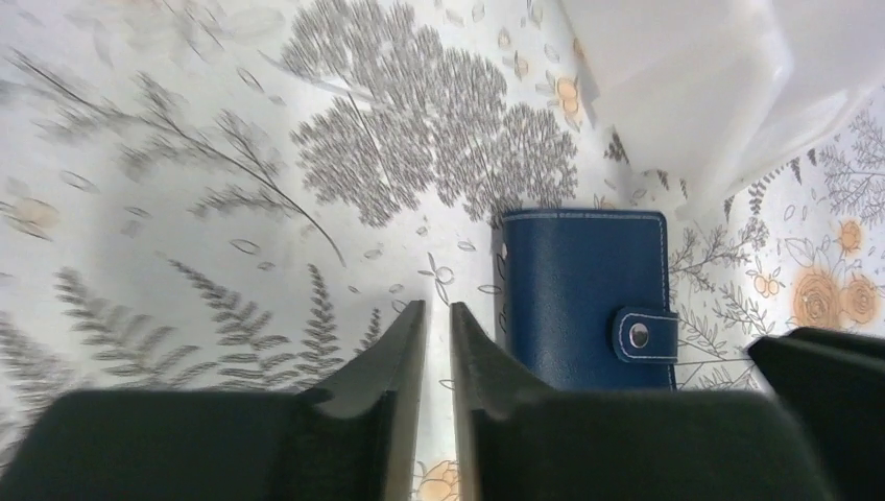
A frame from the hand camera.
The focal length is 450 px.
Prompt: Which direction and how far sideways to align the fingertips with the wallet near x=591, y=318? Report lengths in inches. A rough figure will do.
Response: 2 in to the right

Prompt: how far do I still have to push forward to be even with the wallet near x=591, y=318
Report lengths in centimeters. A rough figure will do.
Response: 1 cm

